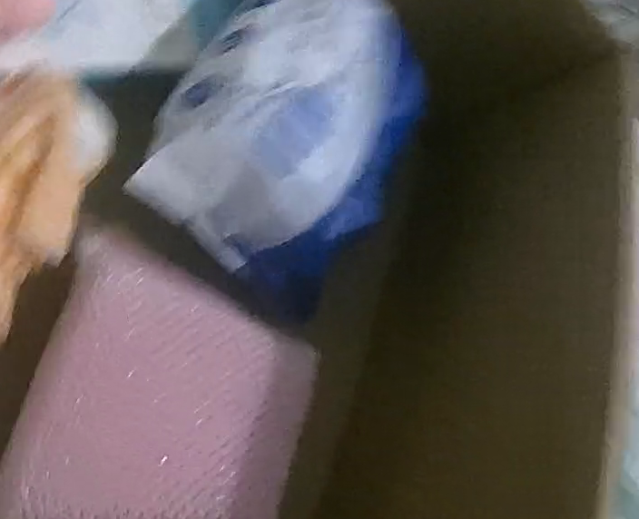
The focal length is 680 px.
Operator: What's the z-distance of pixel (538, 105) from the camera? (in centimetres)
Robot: Maybe 27.9 cm.
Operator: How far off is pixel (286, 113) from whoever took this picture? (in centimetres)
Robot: 19.4 cm.
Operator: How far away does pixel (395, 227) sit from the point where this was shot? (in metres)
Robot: Somewhere near 0.279 m.
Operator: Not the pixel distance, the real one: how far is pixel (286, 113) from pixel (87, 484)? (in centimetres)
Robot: The distance is about 11.4 cm.
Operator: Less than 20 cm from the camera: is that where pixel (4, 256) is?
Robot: Yes
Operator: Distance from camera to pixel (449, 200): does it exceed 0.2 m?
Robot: Yes
